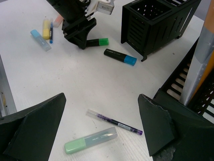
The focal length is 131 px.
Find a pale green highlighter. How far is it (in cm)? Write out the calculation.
Location: (91, 140)
Edge pixels: (65, 149), (116, 131)
Apparent span = √((116 − 65)² + (149 − 131)²) = 54 px
Actual span ≈ 11.6 cm
Depth = focal length × actual span ÷ apparent span = 131 × 11.6 ÷ 54 = 28.1 cm
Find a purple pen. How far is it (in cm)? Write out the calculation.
Location: (115, 123)
Edge pixels: (86, 111), (142, 134)
Apparent span = √((142 − 86)² + (134 − 111)²) = 61 px
Actual span ≈ 14.4 cm
Depth = focal length × actual span ÷ apparent span = 131 × 14.4 ÷ 61 = 30.9 cm
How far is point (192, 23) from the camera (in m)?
0.488
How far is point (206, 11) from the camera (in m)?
0.488
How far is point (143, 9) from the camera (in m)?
0.374
